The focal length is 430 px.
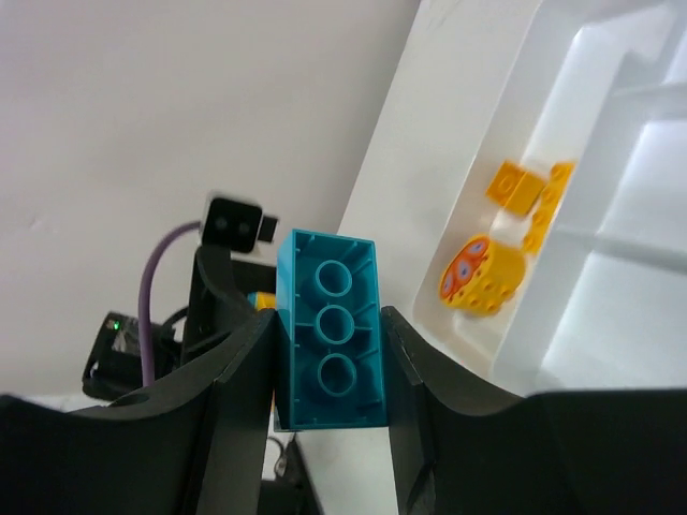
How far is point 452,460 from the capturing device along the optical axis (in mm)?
55

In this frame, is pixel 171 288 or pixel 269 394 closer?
pixel 269 394

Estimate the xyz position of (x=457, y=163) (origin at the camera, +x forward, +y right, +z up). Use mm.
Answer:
(429, 114, 98)

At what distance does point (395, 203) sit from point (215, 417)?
484mm

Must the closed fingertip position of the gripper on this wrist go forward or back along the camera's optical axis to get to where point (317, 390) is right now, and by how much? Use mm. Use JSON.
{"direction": "back", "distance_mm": 22}

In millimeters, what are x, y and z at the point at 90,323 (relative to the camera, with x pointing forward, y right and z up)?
(685, -415, -103)

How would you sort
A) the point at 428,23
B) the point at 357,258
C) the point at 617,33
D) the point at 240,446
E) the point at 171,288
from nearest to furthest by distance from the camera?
the point at 240,446, the point at 357,258, the point at 617,33, the point at 428,23, the point at 171,288

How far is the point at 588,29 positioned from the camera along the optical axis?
0.31 meters

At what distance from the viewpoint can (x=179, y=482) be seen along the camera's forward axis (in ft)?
0.20

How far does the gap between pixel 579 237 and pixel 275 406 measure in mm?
202

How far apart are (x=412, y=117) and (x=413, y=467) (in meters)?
0.56

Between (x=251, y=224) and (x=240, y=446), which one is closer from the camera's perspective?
(x=240, y=446)

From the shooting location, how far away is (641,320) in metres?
0.21

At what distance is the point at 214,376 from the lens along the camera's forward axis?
86 millimetres

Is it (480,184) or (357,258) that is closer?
(357,258)

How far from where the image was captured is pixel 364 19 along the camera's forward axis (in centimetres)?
72.1

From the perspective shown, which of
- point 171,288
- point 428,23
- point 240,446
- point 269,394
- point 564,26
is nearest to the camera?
point 240,446

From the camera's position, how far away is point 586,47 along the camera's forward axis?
30.8cm

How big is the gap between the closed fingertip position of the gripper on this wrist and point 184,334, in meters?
0.15

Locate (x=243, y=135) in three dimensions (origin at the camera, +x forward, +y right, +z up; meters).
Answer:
(0.699, -0.169, 0.206)

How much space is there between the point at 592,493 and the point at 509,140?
337 mm

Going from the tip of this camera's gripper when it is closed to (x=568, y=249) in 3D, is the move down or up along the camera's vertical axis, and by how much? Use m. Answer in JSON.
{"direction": "up", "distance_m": 0.026}

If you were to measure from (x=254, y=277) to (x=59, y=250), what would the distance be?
50.8cm

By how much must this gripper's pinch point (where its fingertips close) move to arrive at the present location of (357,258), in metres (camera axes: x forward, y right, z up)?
(0.008, 0.010, 0.020)

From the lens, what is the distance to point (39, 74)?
59.4cm

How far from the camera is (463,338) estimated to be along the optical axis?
33.8cm

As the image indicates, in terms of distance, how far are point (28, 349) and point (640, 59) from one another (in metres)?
0.83
